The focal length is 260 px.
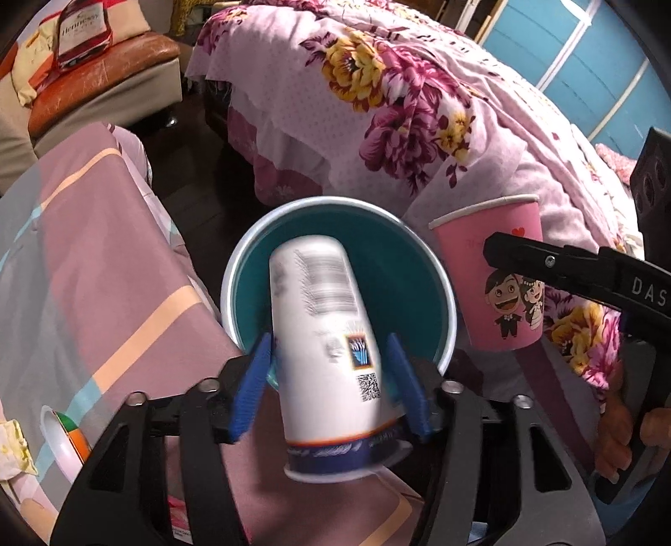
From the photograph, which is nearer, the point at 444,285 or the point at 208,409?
the point at 208,409

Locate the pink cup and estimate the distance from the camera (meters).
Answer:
(499,286), 0.119 meters

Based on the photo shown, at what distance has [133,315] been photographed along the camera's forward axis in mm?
133

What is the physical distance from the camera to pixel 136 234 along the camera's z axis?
0.510 feet

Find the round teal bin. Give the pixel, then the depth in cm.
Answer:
(413,269), 30.2 cm

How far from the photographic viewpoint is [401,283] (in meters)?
0.331

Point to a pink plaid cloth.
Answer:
(97, 273)

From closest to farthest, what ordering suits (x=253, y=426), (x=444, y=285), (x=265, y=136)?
(x=253, y=426)
(x=444, y=285)
(x=265, y=136)

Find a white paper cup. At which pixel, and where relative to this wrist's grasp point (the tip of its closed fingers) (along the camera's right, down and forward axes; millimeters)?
(325, 336), offset (-1, -10, -33)

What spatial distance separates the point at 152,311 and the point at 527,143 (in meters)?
0.417

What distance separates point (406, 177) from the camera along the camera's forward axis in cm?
29.4

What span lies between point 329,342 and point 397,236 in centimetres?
22.5

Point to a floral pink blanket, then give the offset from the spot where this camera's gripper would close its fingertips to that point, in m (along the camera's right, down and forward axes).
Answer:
(399, 105), offset (0.082, -0.228, 0.113)

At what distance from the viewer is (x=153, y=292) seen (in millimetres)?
144

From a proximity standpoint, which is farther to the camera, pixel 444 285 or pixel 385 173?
pixel 385 173

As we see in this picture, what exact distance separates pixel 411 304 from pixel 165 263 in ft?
0.917

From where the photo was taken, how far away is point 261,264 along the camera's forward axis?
0.269 meters

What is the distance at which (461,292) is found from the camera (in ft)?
0.466

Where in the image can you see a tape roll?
[63, 437]

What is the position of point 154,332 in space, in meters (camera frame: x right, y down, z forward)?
(-0.110, 0.037, 0.134)

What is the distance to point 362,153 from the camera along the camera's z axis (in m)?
0.288

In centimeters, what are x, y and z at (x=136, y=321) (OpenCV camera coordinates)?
(-12.6, 3.1, 13.2)

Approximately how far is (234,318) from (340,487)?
153 millimetres
